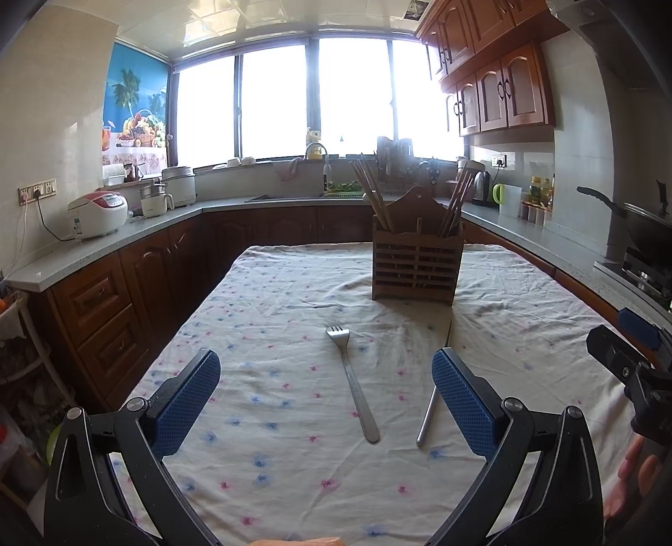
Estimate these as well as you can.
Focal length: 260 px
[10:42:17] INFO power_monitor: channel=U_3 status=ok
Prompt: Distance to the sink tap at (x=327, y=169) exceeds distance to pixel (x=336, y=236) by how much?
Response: 247 millimetres

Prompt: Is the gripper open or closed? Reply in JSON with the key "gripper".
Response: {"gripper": "open"}

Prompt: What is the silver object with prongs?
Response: a fork

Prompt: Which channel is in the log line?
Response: U_3

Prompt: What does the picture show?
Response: A gripper's view of a kitchen, with a fork and a thin stick lying on a cloth-covered table in front of a wooden utensil holder.

